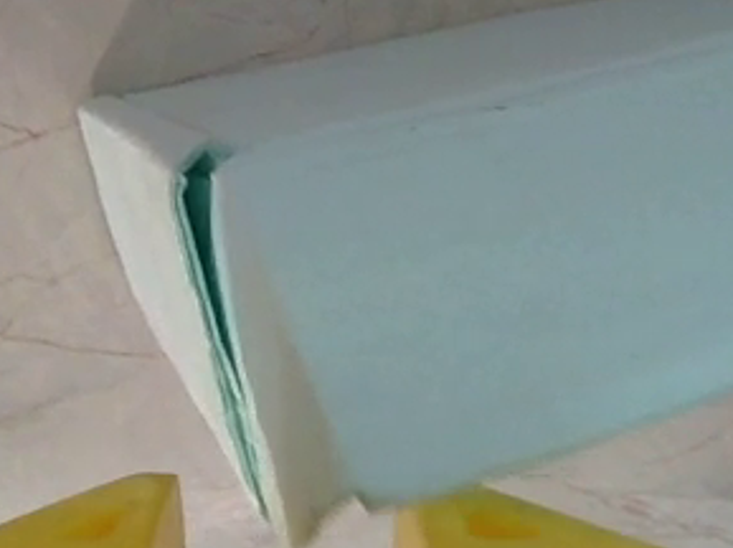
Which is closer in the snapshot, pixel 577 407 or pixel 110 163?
pixel 577 407

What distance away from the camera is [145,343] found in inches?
8.04

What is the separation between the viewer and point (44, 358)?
0.20 metres

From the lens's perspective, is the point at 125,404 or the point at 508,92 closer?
the point at 508,92

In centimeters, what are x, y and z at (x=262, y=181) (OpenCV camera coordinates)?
(-1.0, -0.9, 9.6)

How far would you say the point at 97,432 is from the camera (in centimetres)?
20.4

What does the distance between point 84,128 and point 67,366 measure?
4.8 centimetres

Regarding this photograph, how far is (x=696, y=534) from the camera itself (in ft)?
0.87

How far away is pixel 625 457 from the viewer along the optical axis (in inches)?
9.91

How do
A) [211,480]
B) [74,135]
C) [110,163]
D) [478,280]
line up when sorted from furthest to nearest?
[211,480] > [74,135] > [110,163] > [478,280]

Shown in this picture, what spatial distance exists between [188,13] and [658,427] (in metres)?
0.15

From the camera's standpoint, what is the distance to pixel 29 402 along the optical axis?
19.8 centimetres

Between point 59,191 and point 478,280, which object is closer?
point 478,280

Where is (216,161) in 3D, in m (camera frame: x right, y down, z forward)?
(-0.015, -0.011, 0.098)

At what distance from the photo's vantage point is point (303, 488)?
3.67 inches

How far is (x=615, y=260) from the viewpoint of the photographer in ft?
0.34

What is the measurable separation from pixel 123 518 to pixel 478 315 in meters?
0.04

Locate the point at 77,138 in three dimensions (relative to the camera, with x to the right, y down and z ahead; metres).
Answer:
(-0.057, -0.027, 0.191)

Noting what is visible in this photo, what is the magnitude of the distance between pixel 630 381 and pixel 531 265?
0.049ft

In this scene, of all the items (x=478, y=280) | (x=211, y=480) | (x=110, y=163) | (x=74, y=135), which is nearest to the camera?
(x=478, y=280)

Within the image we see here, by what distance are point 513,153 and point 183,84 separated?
0.337ft

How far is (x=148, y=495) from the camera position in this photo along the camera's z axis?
0.09 metres
